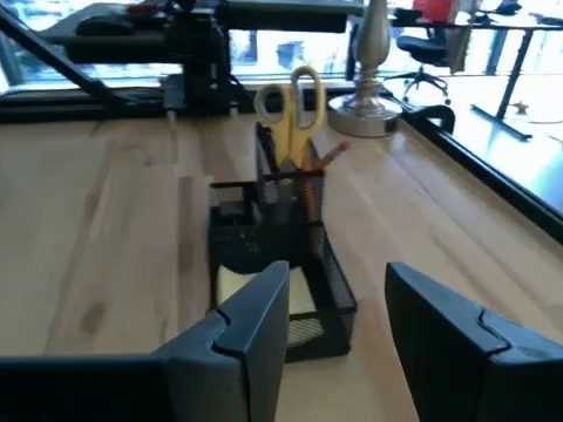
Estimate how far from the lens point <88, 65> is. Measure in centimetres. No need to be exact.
around 93 centimetres

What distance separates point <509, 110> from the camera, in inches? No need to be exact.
around 130 inches

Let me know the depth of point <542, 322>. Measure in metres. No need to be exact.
around 0.31 metres

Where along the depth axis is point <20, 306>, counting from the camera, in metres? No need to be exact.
around 0.32 metres

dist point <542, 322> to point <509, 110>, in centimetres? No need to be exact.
around 366 centimetres

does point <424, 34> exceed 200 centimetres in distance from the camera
yes

